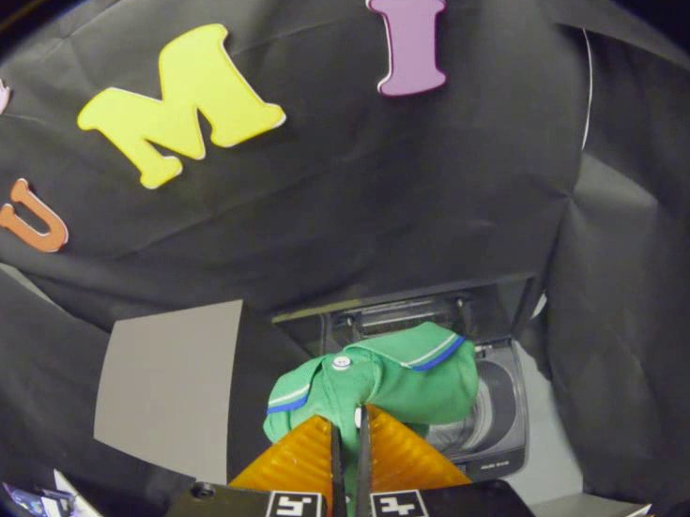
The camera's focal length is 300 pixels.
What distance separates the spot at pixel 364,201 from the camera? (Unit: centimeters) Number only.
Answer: 78.0
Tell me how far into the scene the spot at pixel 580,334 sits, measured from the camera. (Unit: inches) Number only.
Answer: 25.6
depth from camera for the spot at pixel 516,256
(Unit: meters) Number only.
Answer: 0.840
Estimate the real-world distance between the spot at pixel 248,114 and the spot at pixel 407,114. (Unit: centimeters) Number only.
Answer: 32.2
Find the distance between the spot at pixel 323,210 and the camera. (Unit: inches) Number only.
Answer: 30.7
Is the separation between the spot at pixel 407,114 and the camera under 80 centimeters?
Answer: Yes
